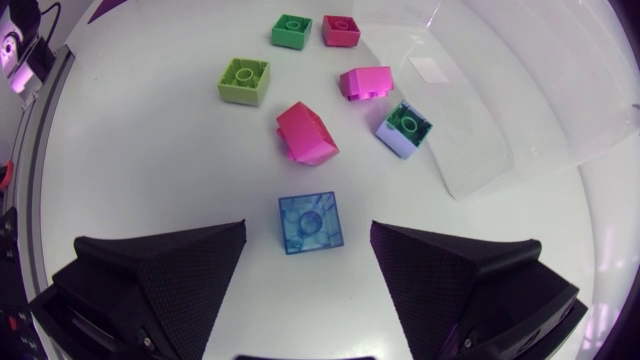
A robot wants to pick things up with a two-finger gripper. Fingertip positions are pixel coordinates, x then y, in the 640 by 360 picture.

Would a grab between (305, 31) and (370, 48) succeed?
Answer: No

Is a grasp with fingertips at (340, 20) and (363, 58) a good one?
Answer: Yes

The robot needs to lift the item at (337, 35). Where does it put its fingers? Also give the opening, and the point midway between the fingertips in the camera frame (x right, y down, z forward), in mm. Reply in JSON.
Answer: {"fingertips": [[320, 22], [364, 51]], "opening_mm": 64, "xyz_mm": [32, -140, 209]}

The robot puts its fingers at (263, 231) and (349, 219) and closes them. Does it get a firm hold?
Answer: Yes

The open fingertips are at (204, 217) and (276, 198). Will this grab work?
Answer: No

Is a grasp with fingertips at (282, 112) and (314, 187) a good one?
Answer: Yes

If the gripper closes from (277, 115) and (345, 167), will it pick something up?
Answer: Yes

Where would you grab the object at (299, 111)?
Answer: [[267, 159], [333, 132]]

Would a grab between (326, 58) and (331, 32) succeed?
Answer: No

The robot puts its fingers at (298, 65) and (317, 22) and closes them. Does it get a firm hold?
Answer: No

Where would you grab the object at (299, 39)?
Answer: [[266, 32], [318, 42]]

